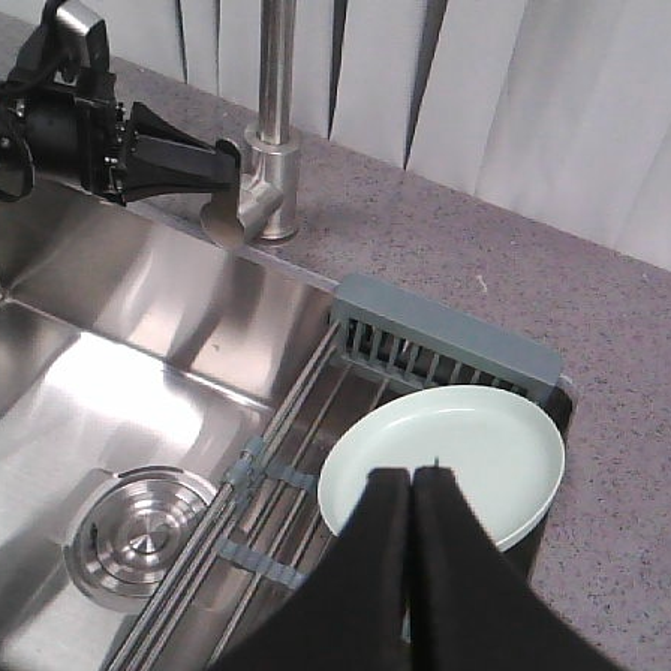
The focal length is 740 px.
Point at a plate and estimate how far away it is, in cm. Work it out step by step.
Position in the image: (502, 448)
Edges: (330, 452), (560, 475)
Apparent size = sqrt((560 - 330)^2 + (475 - 452)^2) = 231 px
True size: about 17.9 cm
Distance = focal length * true size / apparent size = 740 * 17.9 / 231 = 57.3 cm
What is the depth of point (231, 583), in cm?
52.5
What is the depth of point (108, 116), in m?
0.45
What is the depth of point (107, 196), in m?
0.48
